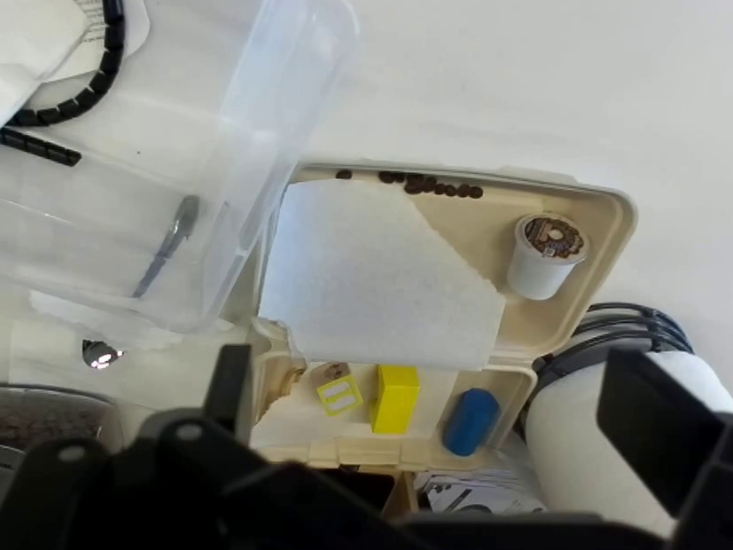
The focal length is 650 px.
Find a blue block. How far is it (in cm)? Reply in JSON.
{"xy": [471, 421], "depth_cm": 55.7}
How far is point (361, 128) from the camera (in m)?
0.423
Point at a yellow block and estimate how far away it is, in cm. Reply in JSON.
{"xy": [395, 401], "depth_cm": 52.4}
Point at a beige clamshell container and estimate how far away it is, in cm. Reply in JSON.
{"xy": [475, 225], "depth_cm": 46.4}
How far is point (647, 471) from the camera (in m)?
0.138
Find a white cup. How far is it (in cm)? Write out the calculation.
Position in the image: (541, 261)
Edges: (541, 300), (556, 215)
Size in the image = sqrt((556 - 541)^2 + (300 - 215)^2) = 86 px
Physical size ≈ 6.0 cm
Depth = focal length * physical size / size in the image = 650 * 6.0 / 86 = 45.3 cm
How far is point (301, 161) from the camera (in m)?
0.421
